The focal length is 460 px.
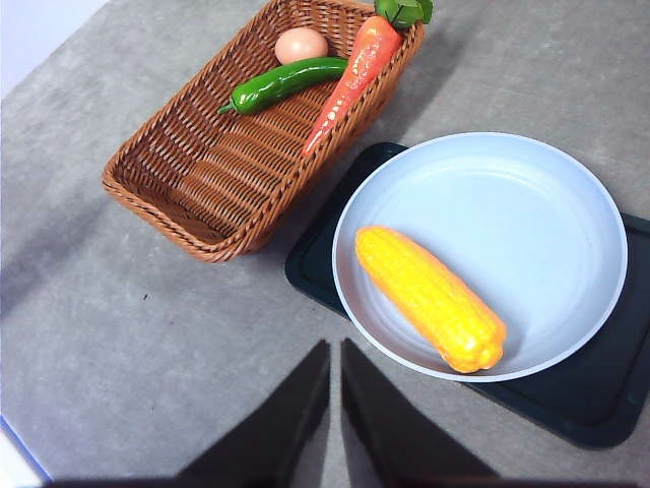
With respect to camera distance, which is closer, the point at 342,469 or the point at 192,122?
the point at 342,469

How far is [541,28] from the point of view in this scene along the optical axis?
459 mm

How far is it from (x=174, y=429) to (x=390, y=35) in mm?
373

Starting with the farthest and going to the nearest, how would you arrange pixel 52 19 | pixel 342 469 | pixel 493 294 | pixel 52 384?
pixel 52 19 → pixel 52 384 → pixel 493 294 → pixel 342 469

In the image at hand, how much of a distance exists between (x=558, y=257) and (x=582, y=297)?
3.4cm

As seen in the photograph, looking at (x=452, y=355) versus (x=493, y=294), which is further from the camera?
(x=493, y=294)

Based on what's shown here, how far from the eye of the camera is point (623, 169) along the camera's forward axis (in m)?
0.358

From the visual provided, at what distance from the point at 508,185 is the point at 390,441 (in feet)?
1.080

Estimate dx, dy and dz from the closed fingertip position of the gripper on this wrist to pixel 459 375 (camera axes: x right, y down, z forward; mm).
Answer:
(78, 53, 163)

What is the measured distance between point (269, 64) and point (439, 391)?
39.1 cm

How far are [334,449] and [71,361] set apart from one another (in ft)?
0.832

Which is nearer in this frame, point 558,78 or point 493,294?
point 493,294

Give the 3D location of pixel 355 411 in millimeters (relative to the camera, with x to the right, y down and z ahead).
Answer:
(4, 32, 86)

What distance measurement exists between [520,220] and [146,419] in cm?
32.6

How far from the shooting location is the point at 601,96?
0.398 m

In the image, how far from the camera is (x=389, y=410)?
82 mm

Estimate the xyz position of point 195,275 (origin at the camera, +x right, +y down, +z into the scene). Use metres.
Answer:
(-0.125, 0.029, 0.417)

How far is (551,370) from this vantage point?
0.968 feet

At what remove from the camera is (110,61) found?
0.654 meters

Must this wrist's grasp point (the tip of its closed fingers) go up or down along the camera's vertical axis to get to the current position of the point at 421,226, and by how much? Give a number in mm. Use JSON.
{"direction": "up", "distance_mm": 43}

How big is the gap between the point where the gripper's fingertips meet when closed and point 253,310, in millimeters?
269

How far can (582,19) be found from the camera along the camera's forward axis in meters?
0.450

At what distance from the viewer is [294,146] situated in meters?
0.454

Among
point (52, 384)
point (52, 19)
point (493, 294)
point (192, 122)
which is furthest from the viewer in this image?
point (52, 19)

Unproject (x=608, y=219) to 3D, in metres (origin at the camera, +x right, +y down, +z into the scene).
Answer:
(0.185, -0.016, 0.309)

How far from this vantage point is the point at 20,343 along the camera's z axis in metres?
0.433

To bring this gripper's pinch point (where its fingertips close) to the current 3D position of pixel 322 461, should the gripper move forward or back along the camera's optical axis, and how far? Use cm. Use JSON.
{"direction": "back", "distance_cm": 2.1}
